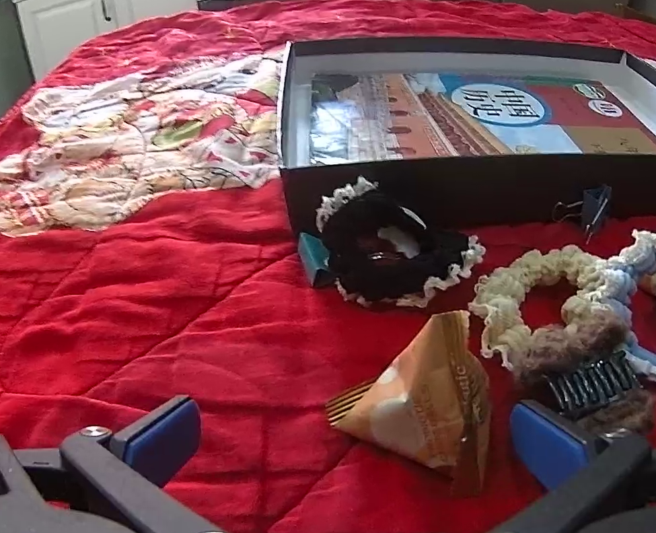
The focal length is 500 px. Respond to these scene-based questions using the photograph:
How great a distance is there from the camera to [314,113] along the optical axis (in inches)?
13.54

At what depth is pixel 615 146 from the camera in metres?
0.30

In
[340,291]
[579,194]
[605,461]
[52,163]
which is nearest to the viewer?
[605,461]

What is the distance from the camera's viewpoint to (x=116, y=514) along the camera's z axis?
7.1 cm

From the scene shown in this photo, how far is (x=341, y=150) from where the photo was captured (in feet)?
0.99

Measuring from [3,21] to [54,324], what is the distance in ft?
7.28

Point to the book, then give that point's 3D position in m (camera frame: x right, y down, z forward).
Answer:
[500, 113], at (0.125, -0.113, 0.340)

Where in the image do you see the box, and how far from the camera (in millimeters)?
[527,190], 236 millimeters

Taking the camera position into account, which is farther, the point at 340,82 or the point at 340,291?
the point at 340,82

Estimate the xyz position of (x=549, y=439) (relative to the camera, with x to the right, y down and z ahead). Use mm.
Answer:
(52, 41, 105)

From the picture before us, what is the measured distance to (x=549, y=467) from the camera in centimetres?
10.4

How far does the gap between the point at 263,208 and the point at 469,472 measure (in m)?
0.18

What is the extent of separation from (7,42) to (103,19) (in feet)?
1.72

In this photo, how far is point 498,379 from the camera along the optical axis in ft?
0.58

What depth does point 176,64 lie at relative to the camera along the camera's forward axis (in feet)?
1.57

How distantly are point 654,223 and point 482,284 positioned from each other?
137 millimetres

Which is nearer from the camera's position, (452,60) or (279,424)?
(279,424)

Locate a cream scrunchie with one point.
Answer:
(521, 287)

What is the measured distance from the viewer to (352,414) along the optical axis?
0.16m

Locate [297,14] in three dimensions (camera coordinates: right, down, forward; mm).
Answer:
(-43, -328, 594)
